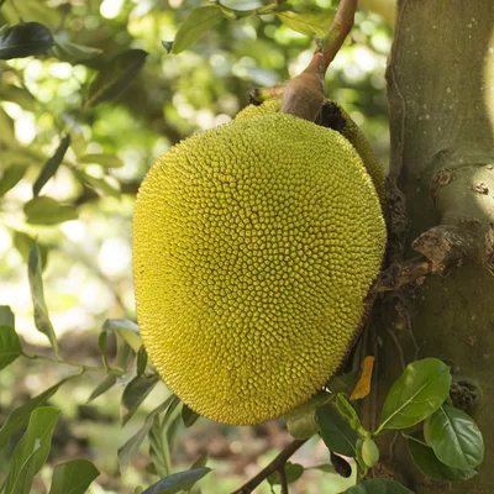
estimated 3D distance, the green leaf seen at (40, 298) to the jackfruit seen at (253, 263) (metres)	0.33
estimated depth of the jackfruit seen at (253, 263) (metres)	1.28
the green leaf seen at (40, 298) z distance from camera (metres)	1.47
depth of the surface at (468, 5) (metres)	1.38
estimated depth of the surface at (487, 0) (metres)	1.38
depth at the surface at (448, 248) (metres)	1.22
